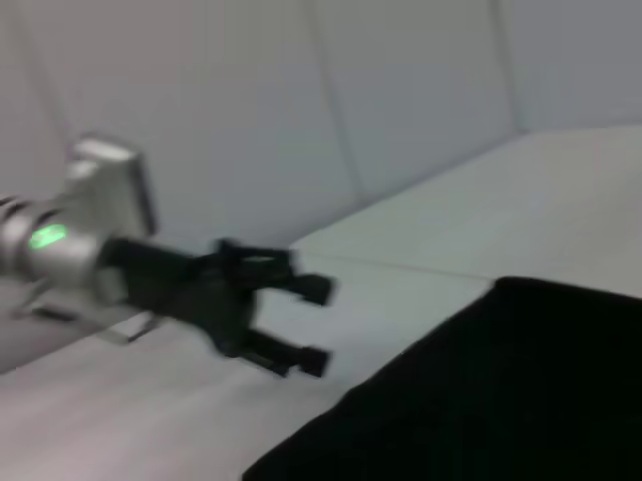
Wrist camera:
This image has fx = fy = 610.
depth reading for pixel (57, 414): 21.9 inches
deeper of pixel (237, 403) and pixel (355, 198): pixel (355, 198)
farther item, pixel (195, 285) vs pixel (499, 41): pixel (499, 41)
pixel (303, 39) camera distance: 35.6 inches
